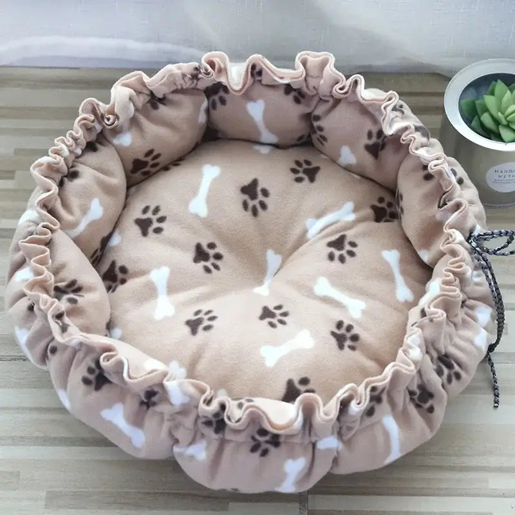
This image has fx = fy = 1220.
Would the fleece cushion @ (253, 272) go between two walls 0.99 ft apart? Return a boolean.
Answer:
False
